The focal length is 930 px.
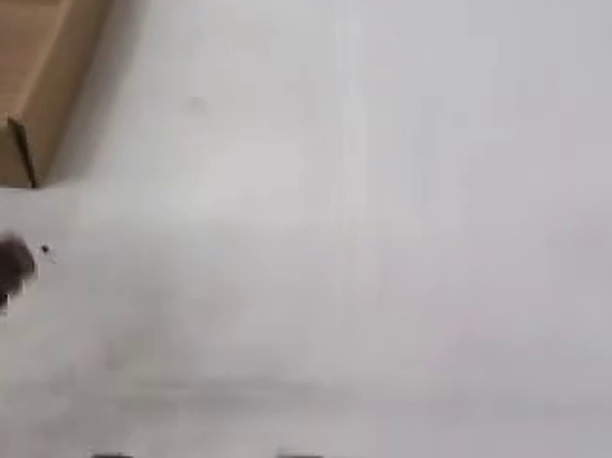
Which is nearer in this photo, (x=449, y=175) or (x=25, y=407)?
(x=25, y=407)

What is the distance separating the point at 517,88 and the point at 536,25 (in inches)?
1.61

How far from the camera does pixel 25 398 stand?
13.22 inches

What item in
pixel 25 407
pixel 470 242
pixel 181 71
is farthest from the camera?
pixel 181 71

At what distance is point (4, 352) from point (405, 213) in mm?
168

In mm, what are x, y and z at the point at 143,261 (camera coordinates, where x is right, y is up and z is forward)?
(-65, -13, 372)

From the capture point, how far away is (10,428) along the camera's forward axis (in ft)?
1.076

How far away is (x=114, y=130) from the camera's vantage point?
0.417m

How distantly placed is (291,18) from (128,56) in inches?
3.18

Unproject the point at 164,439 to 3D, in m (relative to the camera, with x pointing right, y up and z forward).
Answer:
(-0.050, -0.074, 0.324)

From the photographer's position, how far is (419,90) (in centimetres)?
42.5

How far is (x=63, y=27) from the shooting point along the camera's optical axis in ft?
1.282

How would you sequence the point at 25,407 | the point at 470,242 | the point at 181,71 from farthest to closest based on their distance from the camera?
1. the point at 181,71
2. the point at 470,242
3. the point at 25,407

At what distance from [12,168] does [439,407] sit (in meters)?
0.195

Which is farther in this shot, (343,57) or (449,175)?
(343,57)

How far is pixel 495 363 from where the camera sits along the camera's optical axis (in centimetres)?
34.1

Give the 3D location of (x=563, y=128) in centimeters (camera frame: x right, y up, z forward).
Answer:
(10.7, 4.2, 40.9)

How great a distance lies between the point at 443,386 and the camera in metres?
0.336

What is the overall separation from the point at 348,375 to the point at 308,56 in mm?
169

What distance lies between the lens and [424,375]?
339 millimetres

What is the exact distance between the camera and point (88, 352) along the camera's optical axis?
347mm

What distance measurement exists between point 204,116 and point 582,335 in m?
0.184
